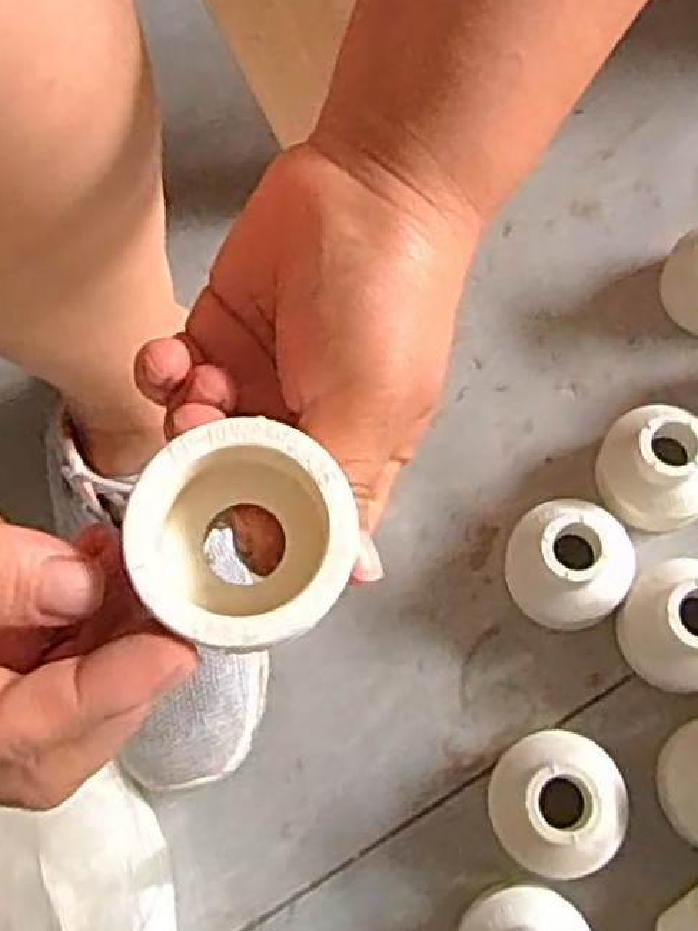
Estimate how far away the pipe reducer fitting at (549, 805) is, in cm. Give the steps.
Edge pixels: (557, 729), (557, 881)
Actual span ≈ 7.0 cm
Apparent span = 881 - 729 = 152 px
Focal length ≈ 940 px
Depth = focal length × actual span / apparent span = 940 × 7.0 / 152 = 43.3 cm
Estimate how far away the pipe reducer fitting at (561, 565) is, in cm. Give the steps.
Edge pixels: (503, 567), (637, 567)
Actual span ≈ 6.8 cm
Apparent span = 637 - 503 = 134 px
Depth = focal length × actual span / apparent span = 940 × 6.8 / 134 = 47.7 cm
